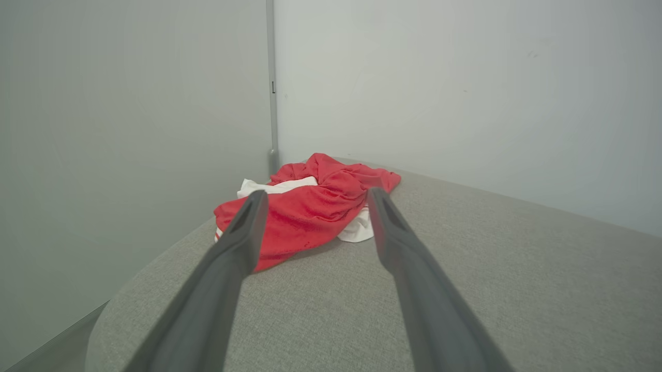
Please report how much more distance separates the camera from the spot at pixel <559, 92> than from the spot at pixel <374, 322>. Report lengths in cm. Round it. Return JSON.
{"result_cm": 28}

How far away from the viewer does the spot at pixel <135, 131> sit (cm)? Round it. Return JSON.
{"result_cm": 51}

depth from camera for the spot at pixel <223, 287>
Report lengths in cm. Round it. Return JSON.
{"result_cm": 7}

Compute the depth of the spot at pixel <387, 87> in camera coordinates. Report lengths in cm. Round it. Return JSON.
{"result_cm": 67}

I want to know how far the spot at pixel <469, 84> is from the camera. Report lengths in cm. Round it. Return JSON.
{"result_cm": 58}

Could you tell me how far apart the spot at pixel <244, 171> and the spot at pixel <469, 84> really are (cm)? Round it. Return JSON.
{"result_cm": 67}

